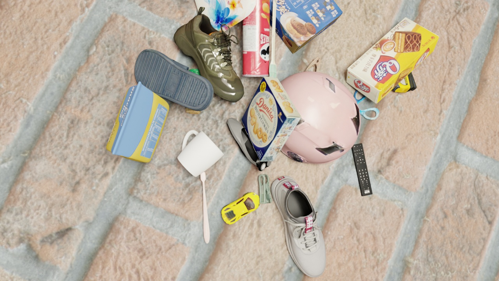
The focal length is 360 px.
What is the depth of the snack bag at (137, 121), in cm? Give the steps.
Opposite edges: (139, 81), (113, 154)
Physical span across the line of sight ≈ 17.4 cm
Apparent span = √((139 − 113)² + (154 − 81)²) = 77 px
Distance from the camera = focal length × physical span ÷ apparent span = 360 × 17.4 ÷ 77 = 81.4 cm
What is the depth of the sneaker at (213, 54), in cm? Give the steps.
Opposite edges: (183, 25), (241, 98)
Physical span across the line of sight ≈ 22.7 cm
Apparent span = √((241 − 183)² + (98 − 25)²) = 93 px
Distance from the camera = focal length × physical span ÷ apparent span = 360 × 22.7 ÷ 93 = 87.9 cm
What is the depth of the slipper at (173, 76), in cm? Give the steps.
Opposite edges: (136, 61), (211, 102)
Physical span across the line of sight ≈ 20.6 cm
Apparent span = √((211 − 136)² + (102 − 61)²) = 85 px
Distance from the camera = focal length × physical span ÷ apparent span = 360 × 20.6 ÷ 85 = 87.2 cm
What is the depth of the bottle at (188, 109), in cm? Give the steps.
Opposite edges: (192, 68), (192, 114)
Physical span across the line of sight ≈ 11.6 cm
Apparent span = 114 − 68 = 46 px
Distance from the camera = focal length × physical span ÷ apparent span = 360 × 11.6 ÷ 46 = 90.8 cm
